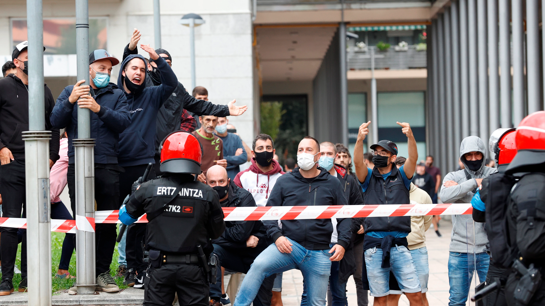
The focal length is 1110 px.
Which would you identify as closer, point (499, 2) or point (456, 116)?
point (499, 2)

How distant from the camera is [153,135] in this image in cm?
1116

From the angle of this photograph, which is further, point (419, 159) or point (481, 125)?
point (419, 159)

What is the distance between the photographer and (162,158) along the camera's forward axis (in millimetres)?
8600

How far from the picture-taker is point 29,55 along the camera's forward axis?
9.31 meters

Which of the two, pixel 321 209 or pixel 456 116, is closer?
pixel 321 209

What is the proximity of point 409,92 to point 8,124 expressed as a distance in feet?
222

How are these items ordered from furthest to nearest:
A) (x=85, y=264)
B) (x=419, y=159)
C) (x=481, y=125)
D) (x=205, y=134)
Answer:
(x=419, y=159) → (x=481, y=125) → (x=205, y=134) → (x=85, y=264)

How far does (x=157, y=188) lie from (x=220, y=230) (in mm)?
682

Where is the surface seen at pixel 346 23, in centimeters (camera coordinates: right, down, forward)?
(263, -464, 3973)

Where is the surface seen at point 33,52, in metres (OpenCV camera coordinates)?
(-2.00, -0.84, 9.31)

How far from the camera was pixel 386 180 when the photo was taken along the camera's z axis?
1162 centimetres

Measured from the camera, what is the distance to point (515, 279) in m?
6.90

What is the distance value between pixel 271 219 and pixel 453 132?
2734 centimetres

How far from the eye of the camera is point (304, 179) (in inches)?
426

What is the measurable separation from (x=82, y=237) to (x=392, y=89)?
6766 centimetres

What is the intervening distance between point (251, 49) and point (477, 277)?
71.8 feet

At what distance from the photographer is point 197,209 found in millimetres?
8397

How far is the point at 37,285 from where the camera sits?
9.14 metres

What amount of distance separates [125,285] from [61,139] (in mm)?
3462

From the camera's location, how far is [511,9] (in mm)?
29594

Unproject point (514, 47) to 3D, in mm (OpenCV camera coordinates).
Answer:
(6176, -2694, 28374)

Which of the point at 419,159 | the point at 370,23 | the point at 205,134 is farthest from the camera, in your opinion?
the point at 419,159
